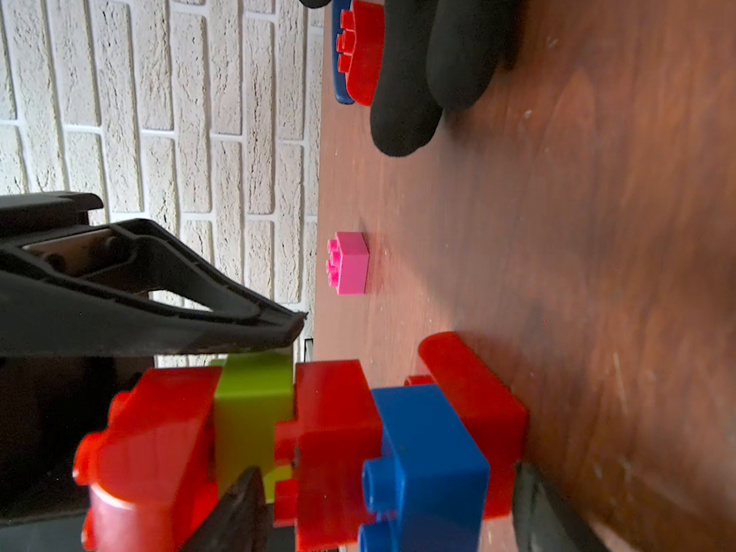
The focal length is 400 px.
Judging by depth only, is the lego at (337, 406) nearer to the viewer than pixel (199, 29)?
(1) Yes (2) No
1
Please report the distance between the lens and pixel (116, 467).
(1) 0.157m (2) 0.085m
2
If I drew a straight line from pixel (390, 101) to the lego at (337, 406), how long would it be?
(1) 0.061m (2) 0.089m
2
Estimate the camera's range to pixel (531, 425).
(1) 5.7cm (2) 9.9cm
2
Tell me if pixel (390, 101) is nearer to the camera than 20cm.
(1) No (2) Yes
2
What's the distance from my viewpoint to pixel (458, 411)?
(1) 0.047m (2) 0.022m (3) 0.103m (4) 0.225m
3
